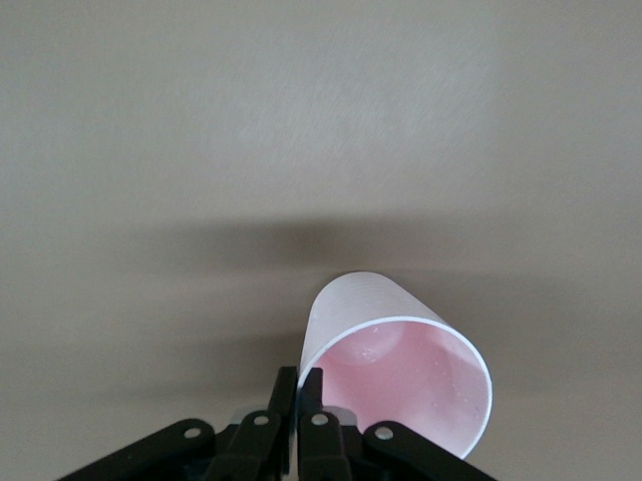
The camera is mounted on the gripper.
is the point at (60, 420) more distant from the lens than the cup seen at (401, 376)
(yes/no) Yes
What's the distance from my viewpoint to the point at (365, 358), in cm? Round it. 22 cm
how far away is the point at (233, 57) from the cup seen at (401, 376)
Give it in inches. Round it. 7 in
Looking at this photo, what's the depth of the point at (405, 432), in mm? 111 mm
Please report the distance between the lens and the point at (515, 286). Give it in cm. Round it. 23 cm
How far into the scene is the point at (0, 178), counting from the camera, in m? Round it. 0.22 m
